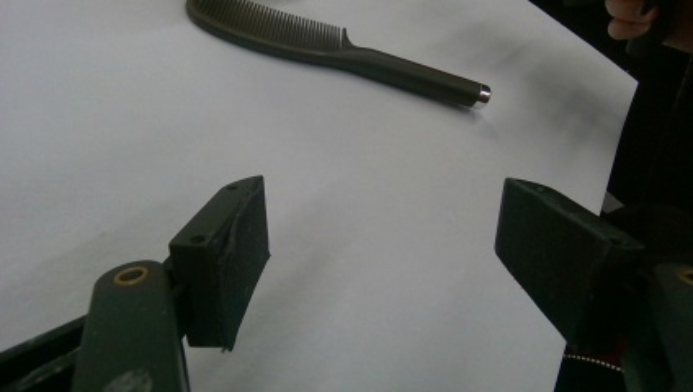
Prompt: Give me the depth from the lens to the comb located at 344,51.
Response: 24.2 centimetres.

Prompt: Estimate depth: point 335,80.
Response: 24.0 centimetres.

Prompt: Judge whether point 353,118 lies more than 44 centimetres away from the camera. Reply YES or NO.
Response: NO.

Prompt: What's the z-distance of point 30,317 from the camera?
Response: 11.2 centimetres.

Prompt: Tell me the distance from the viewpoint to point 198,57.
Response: 20.4 centimetres.

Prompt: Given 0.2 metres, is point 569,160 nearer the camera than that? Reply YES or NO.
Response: NO.

